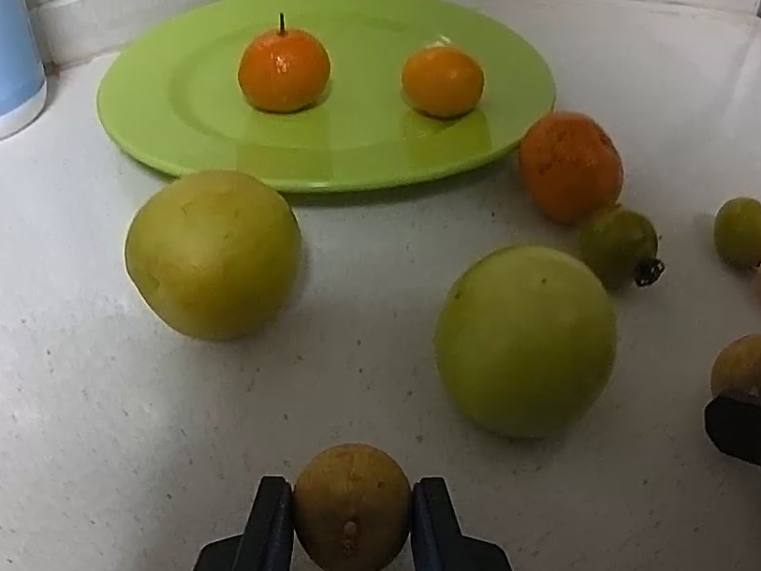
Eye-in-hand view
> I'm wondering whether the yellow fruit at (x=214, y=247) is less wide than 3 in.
yes
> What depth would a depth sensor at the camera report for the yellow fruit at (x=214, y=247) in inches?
~5.5 in
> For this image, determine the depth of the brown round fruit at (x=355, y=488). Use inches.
~4.3 in
